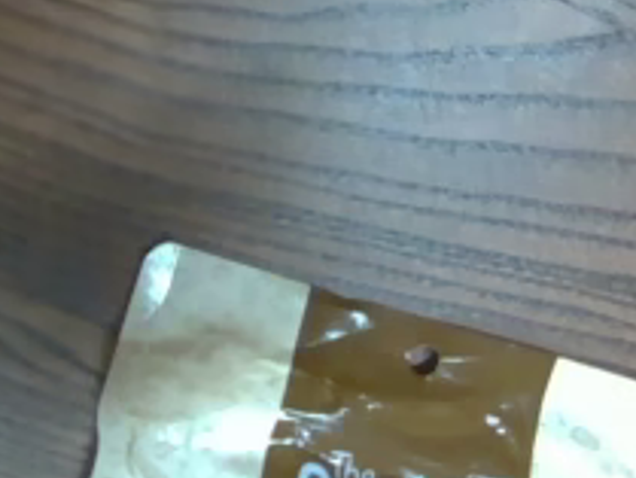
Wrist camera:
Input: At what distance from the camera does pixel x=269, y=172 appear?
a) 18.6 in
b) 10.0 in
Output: b
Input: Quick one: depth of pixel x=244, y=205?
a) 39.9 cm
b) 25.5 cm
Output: b
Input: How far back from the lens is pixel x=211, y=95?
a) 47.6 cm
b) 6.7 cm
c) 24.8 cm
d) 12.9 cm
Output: c
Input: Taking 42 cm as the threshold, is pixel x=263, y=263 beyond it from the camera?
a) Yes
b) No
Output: b
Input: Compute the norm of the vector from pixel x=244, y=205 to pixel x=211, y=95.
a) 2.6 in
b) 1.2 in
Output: b
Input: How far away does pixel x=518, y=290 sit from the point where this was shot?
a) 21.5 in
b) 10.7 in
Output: b
